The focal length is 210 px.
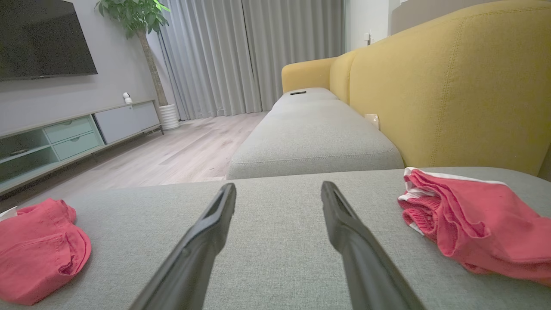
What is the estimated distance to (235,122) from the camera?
315.9 centimetres

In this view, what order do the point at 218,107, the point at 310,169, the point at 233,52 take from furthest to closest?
the point at 218,107
the point at 233,52
the point at 310,169

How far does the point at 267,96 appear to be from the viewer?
365.7cm

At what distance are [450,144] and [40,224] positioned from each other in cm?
82.4

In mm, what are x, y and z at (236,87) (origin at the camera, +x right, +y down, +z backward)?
(-667, -1465, -3647)

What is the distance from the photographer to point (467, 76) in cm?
44.5

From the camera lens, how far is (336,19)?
121.22 inches

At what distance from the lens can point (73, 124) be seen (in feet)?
5.976

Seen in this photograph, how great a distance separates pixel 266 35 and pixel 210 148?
2.303 m

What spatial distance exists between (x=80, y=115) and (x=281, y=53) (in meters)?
2.758

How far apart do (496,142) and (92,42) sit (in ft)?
11.635

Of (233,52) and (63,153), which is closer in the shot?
(63,153)

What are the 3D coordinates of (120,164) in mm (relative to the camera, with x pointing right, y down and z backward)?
(-1460, -72, -1969)

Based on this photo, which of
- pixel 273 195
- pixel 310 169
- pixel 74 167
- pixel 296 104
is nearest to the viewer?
pixel 273 195

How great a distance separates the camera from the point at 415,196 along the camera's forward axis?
27.3 centimetres

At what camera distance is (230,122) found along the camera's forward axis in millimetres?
3208

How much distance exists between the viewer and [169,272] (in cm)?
6.1

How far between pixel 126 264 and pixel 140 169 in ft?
5.888

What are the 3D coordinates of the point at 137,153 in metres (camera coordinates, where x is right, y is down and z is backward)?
(-1.482, -0.207, -2.265)

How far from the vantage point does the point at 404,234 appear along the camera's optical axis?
9.87 inches

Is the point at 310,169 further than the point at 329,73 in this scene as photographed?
No

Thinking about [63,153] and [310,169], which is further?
[63,153]

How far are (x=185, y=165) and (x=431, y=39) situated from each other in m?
1.660
